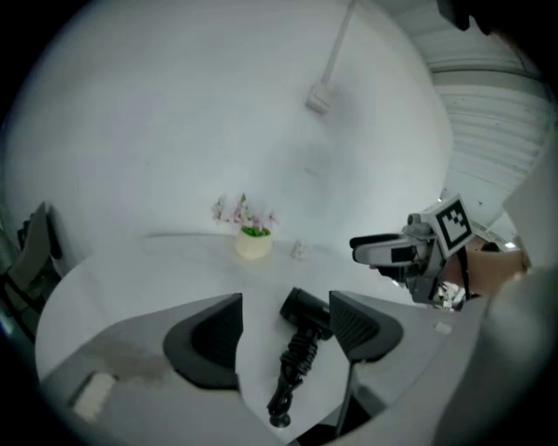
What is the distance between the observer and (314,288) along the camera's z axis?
37.9 cm

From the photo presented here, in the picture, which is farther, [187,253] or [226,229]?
[226,229]

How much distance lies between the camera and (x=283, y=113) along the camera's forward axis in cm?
37.3

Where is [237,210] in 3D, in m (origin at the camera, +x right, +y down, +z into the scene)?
(-0.127, -0.041, 0.372)

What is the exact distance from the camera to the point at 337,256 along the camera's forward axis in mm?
619

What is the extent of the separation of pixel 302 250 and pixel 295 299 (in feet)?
0.838

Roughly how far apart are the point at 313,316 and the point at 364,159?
676mm

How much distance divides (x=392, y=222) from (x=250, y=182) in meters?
0.998

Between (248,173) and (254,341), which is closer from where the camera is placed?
(254,341)

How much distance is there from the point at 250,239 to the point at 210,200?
0.210m

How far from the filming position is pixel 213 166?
0.394 meters

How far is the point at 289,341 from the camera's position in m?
0.219

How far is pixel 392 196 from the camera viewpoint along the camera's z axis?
693mm

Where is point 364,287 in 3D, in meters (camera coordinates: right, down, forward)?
(0.334, 0.252, 0.445)

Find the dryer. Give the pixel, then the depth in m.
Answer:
[305, 311], 0.230 m

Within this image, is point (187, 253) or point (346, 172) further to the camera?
point (346, 172)

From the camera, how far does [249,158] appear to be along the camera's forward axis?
1.365 feet

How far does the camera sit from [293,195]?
520 mm
